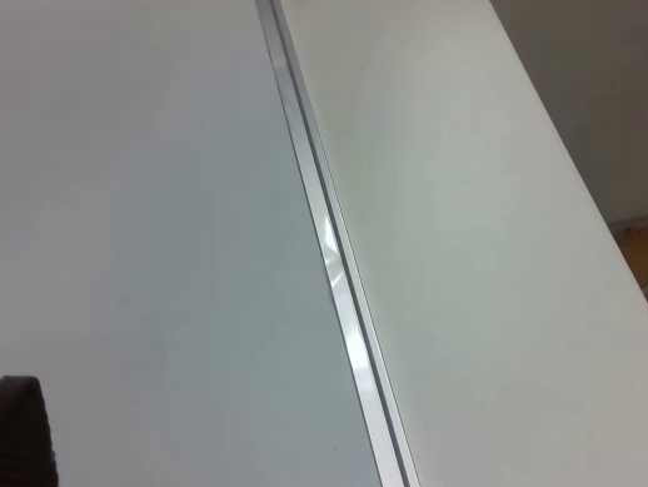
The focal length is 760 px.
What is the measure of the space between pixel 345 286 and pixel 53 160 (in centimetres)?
19.7

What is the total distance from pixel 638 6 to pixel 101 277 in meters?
0.69

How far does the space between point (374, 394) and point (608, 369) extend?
12.1cm

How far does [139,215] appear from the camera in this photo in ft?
1.46

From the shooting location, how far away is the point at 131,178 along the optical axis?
1.517 feet

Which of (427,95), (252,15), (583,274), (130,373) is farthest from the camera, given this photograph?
(252,15)

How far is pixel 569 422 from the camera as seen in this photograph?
1.209ft

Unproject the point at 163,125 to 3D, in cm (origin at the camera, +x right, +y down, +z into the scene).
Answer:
(-10.1, -7.4, 48.9)

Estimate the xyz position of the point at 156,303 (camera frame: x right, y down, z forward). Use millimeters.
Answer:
(-89, 32, 409)

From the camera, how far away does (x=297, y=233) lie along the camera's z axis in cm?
43.8

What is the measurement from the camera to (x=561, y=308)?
1.337ft

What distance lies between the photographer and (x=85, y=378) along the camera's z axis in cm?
38.2

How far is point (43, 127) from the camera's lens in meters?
0.49

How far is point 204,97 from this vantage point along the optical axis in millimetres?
505

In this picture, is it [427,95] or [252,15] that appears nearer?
[427,95]

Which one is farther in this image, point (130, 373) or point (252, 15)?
point (252, 15)

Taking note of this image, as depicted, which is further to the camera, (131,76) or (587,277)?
(131,76)

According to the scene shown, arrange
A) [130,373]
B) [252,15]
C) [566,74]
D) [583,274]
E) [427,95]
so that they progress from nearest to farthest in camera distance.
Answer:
[130,373] → [583,274] → [427,95] → [252,15] → [566,74]

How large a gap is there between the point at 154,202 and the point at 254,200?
0.06 meters

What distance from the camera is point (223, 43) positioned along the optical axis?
1.760 ft

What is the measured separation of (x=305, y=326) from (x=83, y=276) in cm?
12.4

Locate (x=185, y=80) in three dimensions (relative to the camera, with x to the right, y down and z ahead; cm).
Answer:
(-9.2, -10.8, 51.4)

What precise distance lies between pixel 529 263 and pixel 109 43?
1.056ft
